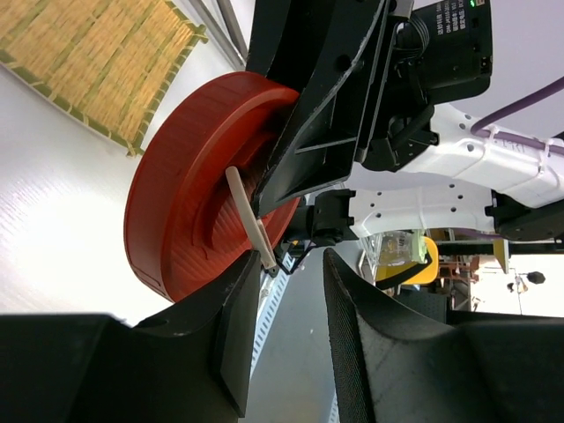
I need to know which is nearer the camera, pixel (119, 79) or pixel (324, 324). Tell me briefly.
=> Out of pixel (119, 79) and pixel (324, 324), closest to the camera is pixel (119, 79).
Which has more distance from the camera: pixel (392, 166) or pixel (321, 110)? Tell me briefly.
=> As for pixel (321, 110) and pixel (392, 166), the farther away is pixel (392, 166).
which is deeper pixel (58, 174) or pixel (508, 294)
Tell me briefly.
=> Between pixel (58, 174) and pixel (508, 294), the object deeper in the scene is pixel (508, 294).
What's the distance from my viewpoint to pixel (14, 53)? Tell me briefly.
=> The camera is separated from pixel (14, 53) by 275mm.
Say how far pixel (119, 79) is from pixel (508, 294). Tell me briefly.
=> The actual distance between pixel (119, 79) and pixel (508, 294) is close to 5841mm.
